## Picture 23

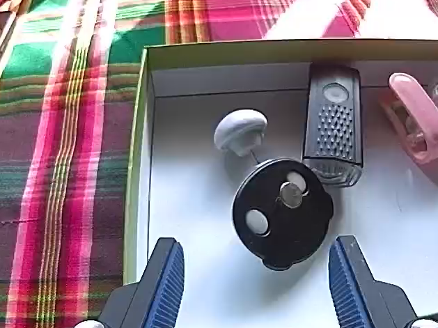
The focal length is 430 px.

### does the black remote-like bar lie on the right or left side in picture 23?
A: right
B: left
A

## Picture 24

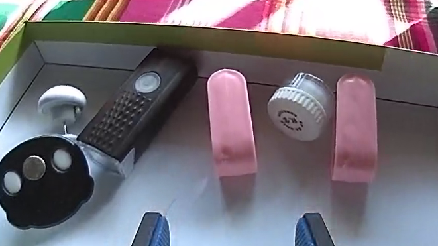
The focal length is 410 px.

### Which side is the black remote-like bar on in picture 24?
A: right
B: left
B

